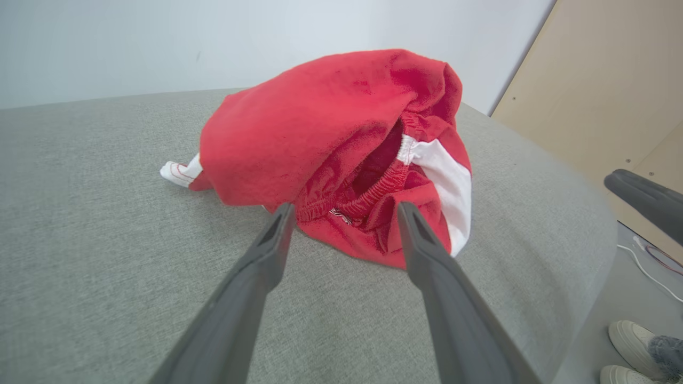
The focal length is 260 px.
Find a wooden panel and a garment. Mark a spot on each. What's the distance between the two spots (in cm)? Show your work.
Wooden panel: at (603, 96), depth ≈ 90.0 cm
Garment: at (331, 144), depth ≈ 14.6 cm
Offset across the image ≈ 103.2 cm
Depth offset = 90.0 - 14.6 = 75.4 cm
Total distance = √(offset across the image² + depth offset²) = √(103.2² + 75.4²) = 127.8 cm
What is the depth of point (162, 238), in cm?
17.0
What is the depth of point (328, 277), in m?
0.185
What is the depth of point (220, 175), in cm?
13.1
